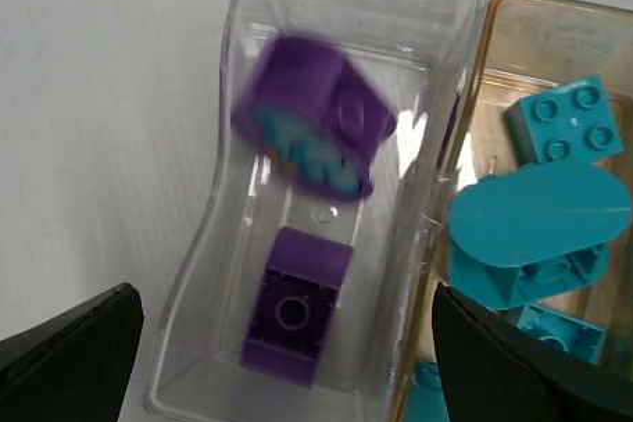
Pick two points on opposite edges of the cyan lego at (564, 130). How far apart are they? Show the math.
Real size: about 2.8 cm
Edge pixels: (551, 90), (573, 158)
Size in the image = sqrt((573 - 551)^2 + (158 - 90)^2) = 71 px
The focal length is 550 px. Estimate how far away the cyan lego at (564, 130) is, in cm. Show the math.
Distance from the camera = focal length * real size / size in the image = 550 * 2.8 / 71 = 21.7 cm
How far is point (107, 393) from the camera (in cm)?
12.6
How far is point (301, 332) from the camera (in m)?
0.218
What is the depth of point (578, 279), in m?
0.201
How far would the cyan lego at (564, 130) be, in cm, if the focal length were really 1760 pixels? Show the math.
Distance from the camera = focal length * real size / size in the image = 1760 * 2.8 / 71 = 69.4 cm
